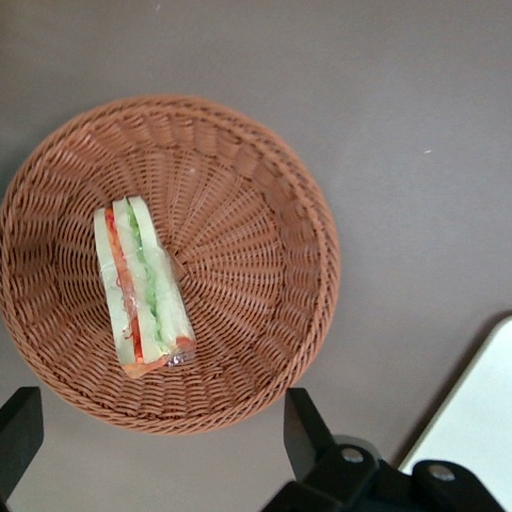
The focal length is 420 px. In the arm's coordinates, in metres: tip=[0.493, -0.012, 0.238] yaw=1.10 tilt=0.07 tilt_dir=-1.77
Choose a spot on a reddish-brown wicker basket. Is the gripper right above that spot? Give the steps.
Reddish-brown wicker basket: at (259, 213)
Spot straight below the gripper: (198, 273)
Gap right in the picture ≈ 0.056 m
Gap up in the picture ≈ 0.055 m
Picture right, in the arm's axes = (cos(yaw), sin(yaw)) = (cos(1.10), sin(1.10)) = (0.454, 0.891)
Picture up, in the arm's axes = (-sin(yaw), cos(yaw)) = (-0.891, 0.454)
Move = gap right × picture right + gap up × picture up = 0.056 × (0.454, 0.891) + 0.055 × (-0.891, 0.454) = (-0.024, 0.075) m
New position = tip + move = (0.493, -0.012) + (-0.024, 0.075) = (0.469, 0.063) m
Distance to move = √((-0.024)² + 0.075²) = 0.079 m
Lined up (within 0.02 m)? 0.079 ≥ 0.02, so no
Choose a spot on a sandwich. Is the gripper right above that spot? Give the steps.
Sandwich: at (141, 289)
Spot straight below the gripper: (198, 273)
Gap right in the picture ≈ -0.038 m
Gap up in the picture ≈ 0.004 m
Picture right, in the arm's axes = (cos(yaw), sin(yaw)) = (cos(1.10), sin(1.10)) = (0.454, 0.891)
Picture up, in the arm's axes = (-sin(yaw), cos(yaw)) = (-0.891, 0.454)
Move = gap right × picture right + gap up × picture up = -0.038 × (0.454, 0.891) + 0.004 × (-0.891, 0.454) = (-0.021, -0.032) m
New position = tip + move = (0.493, -0.012) + (-0.021, -0.032) = (0.472, -0.044) m
Distance to move = √((-0.021)² + (-0.032)²) = 0.038 m
Lined up (within 0.02 m)? 0.038 ≥ 0.02, so no
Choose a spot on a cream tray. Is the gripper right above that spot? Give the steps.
Cream tray: at (493, 416)
Spot straight below the gripper: (198, 273)
Gap right in the picture ≈ 0.292 m
Gap up in the picture ≈ -0.149 m
Picture right, in the arm's axes = (cos(yaw), sin(yaw)) = (cos(1.10), sin(1.10)) = (0.454, 0.891)
Picture up, in the arm's axes = (-sin(yaw), cos(yaw)) = (-0.891, 0.454)
Move = gap right × picture right + gap up × picture up = 0.292 × (0.454, 0.891) + (-0.149) × (-0.891, 0.454) = (0.265, 0.193) m
New position = tip + move = (0.493, -0.012) + (0.265, 0.193) = (0.758, 0.181) m
Distance to move = √(0.265² + 0.193²) = 0.328 m
Lined up (within 0.02 m)? 0.328 ≥ 0.02, so no
